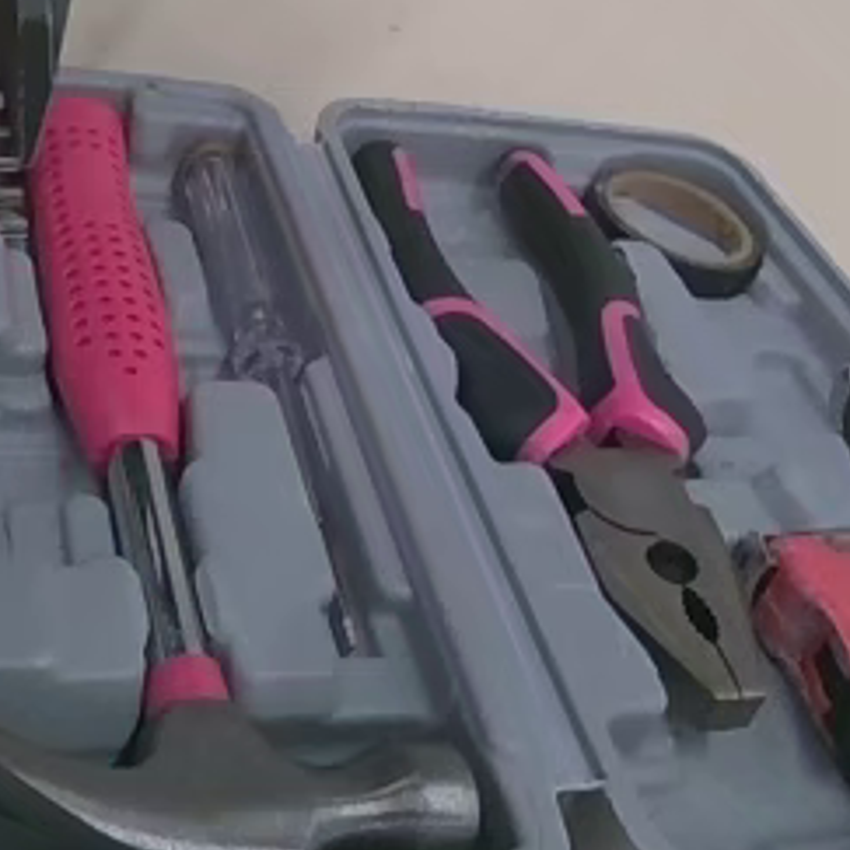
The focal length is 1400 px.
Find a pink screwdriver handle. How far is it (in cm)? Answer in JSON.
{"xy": [117, 379], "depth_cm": 22.9}
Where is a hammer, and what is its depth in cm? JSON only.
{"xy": [211, 816], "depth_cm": 17.0}
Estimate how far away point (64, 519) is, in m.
0.21
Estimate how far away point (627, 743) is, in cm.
20.3
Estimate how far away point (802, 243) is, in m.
0.33
